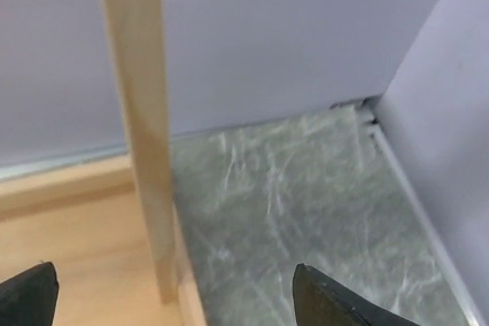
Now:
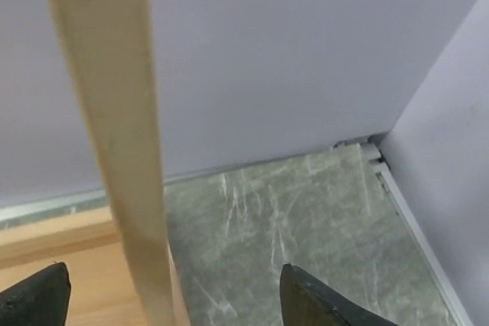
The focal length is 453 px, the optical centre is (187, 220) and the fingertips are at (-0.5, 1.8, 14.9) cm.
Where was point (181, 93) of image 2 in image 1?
[184, 49]
